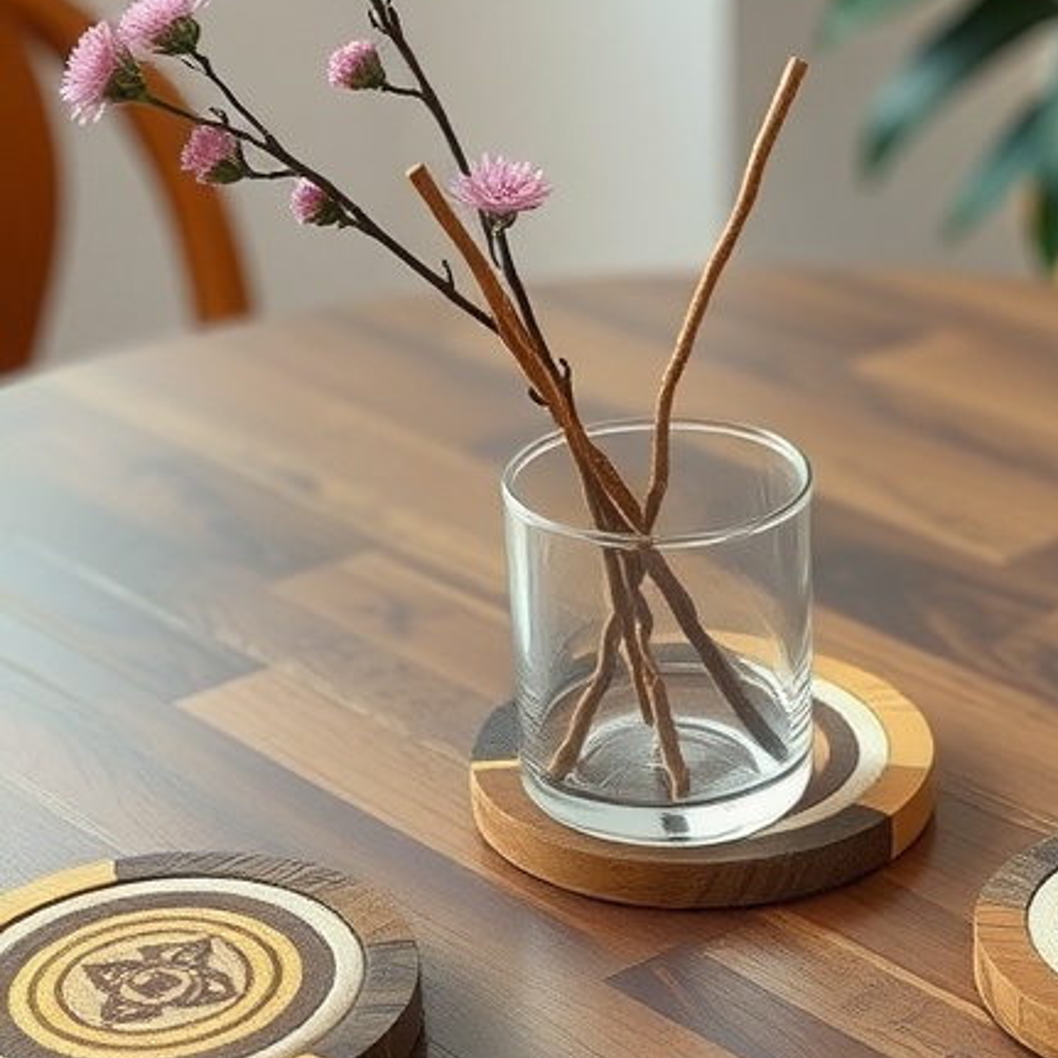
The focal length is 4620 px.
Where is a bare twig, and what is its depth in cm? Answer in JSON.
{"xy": [710, 285], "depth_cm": 100.6}
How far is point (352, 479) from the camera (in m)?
1.246
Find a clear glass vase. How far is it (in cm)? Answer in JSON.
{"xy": [664, 632], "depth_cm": 101.8}
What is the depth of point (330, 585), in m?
1.176
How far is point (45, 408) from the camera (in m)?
1.305
